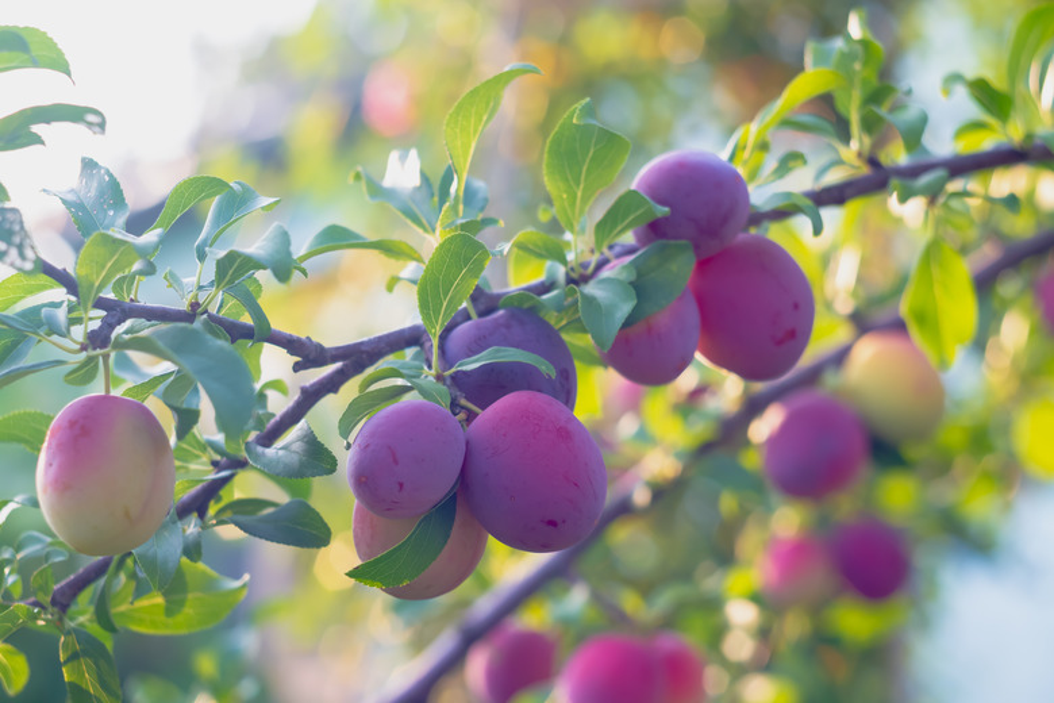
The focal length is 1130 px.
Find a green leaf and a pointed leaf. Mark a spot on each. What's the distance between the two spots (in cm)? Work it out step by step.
Green leaf: pixel (203, 368), depth: about 26.3 cm
Pointed leaf: pixel (581, 162), depth: about 33.9 cm
Difference in the image plane: about 11.0 cm
Depth difference = 33.9 - 26.3 = 7.6 cm
Total distance = sqrt(difference in the image plane^2 + depth difference^2) = sqrt(11.0^2 + 7.6^2) = 13.4 cm
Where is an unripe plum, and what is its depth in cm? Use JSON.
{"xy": [106, 475], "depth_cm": 29.1}
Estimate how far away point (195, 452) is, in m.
0.353
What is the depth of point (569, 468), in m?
0.300
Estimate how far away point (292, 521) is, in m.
0.338
